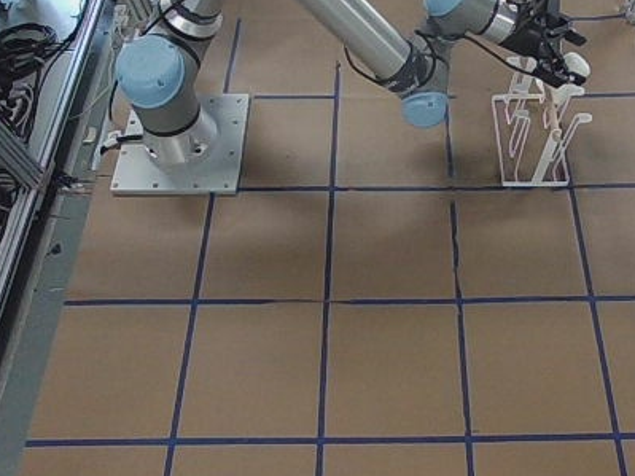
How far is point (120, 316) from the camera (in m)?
1.053
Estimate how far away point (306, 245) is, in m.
1.119
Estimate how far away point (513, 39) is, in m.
1.013
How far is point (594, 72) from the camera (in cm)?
132.3
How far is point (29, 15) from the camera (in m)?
2.385
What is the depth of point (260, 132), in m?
1.257
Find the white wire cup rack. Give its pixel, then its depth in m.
(529, 155), 1.206 m
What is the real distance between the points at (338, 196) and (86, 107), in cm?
162.5
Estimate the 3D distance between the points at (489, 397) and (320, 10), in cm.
66.6
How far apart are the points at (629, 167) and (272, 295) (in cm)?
75.4
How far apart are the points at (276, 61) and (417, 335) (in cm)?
72.1
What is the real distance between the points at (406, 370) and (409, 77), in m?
0.489
